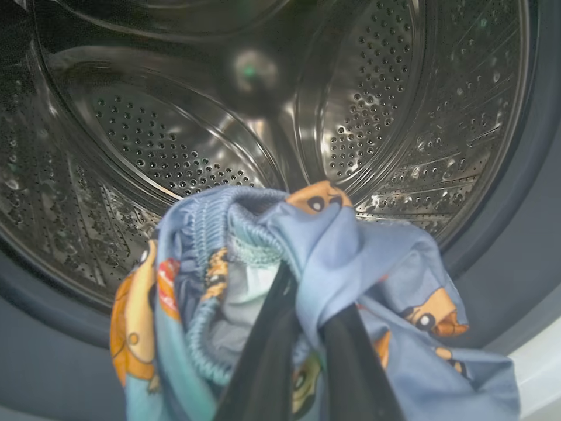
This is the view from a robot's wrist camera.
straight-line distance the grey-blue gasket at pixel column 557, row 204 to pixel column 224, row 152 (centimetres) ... 38
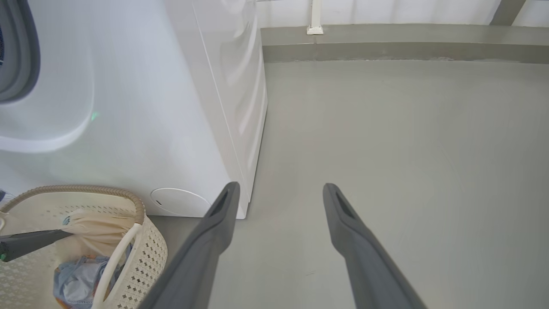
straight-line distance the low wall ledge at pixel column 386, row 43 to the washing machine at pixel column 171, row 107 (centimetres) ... 83
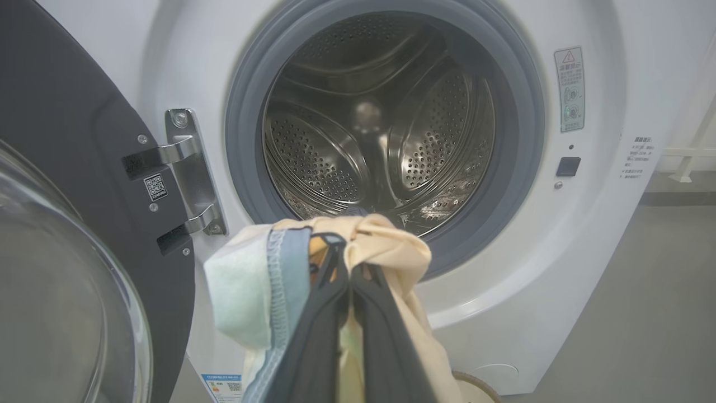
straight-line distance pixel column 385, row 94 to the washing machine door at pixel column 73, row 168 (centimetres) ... 50
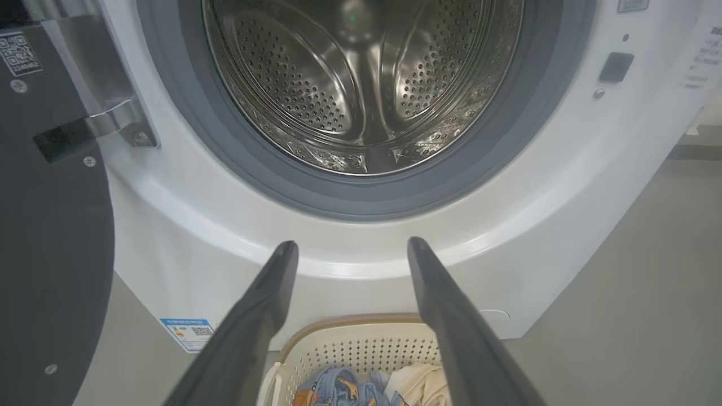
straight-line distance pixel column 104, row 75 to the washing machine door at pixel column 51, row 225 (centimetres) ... 11
